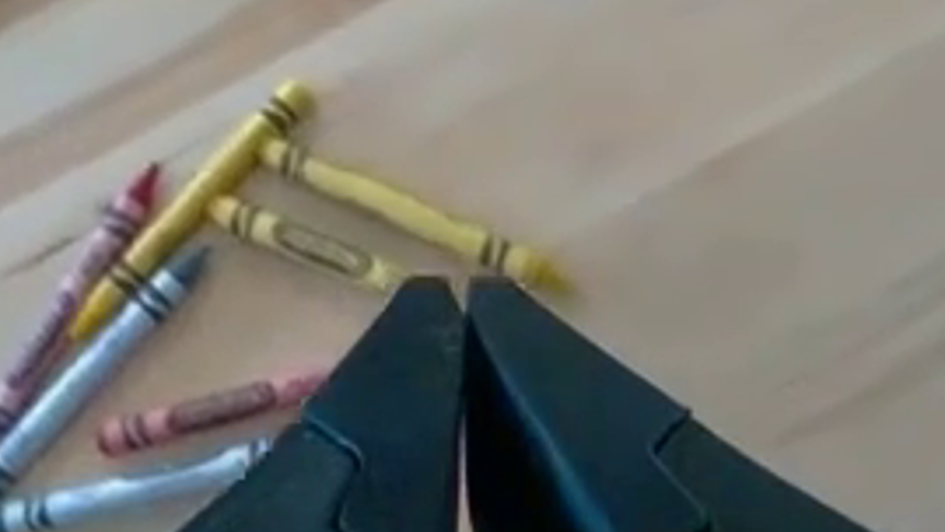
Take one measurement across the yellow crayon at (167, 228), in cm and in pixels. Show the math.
Real size ≈ 9.4 cm
Edge pixels: (66, 333), (306, 87)
Size in the image = √((306 - 66)² + (333 - 87)²) = 344 px
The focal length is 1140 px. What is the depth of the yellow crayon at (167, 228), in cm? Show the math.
Depth = focal length · real size / size in the image = 1140 · 9.4 / 344 = 31.2 cm
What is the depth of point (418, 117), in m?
0.31
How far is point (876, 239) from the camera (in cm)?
27.3
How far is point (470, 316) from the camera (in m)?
0.09
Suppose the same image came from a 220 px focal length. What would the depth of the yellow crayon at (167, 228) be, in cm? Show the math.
Depth = focal length · real size / size in the image = 220 · 9.4 / 344 = 6.0 cm
